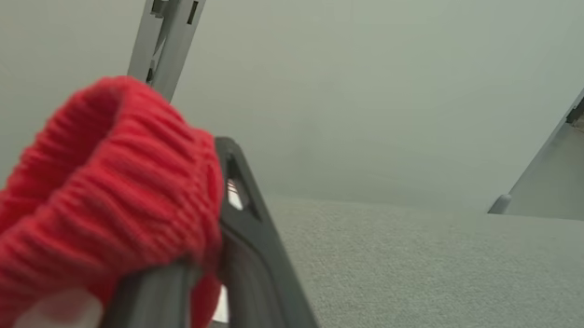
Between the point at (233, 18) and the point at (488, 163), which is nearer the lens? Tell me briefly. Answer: The point at (233, 18) is the nearer one.
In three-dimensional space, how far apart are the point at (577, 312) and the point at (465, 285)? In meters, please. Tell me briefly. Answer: Around 0.142 metres.
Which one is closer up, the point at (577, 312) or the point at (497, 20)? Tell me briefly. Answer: It looks like the point at (577, 312) is nearer.
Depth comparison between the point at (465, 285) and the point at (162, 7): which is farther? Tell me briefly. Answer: The point at (162, 7) is further.
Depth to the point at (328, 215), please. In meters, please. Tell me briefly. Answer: 0.548 metres.
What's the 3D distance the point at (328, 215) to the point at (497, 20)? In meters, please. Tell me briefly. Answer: Best guess: 0.597 metres.
